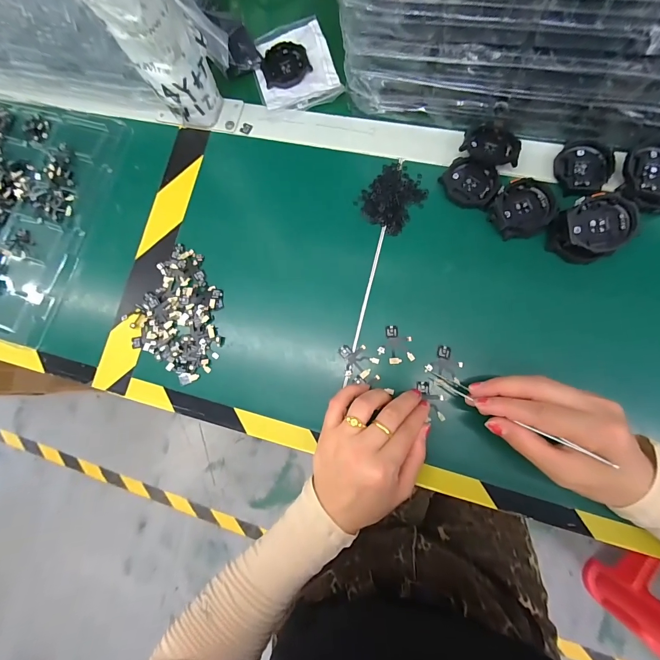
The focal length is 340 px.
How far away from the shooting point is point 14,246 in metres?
0.378

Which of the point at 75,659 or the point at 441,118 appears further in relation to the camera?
the point at 75,659

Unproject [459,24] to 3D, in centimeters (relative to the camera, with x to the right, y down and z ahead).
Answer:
(10.2, -24.1, 26.6)

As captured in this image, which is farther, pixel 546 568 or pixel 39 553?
pixel 39 553

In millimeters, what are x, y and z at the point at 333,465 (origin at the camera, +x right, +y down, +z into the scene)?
(3, 109, 270)

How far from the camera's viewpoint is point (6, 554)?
3.812ft

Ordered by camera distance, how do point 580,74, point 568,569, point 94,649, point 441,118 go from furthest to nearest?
1. point 94,649
2. point 568,569
3. point 441,118
4. point 580,74

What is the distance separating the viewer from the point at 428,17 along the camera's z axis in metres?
0.267

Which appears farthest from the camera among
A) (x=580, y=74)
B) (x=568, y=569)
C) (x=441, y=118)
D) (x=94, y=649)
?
(x=94, y=649)

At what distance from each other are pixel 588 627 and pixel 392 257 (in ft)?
3.934

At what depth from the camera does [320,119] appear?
362 mm

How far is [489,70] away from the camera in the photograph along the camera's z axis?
295 millimetres

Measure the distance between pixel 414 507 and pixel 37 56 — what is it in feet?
2.268

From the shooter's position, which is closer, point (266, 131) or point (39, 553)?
point (266, 131)

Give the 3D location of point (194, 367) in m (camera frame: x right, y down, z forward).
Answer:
(-0.133, 0.037, 0.332)

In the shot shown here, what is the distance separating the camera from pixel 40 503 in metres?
1.162

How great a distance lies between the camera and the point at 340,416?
27.7 cm

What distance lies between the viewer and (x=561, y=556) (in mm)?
935

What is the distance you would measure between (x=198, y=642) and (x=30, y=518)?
132.6 cm

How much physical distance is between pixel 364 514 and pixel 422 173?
1.048 ft

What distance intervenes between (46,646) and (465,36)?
1.848 metres

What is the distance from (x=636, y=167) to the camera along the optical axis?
0.982 ft

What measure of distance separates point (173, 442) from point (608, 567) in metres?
1.283
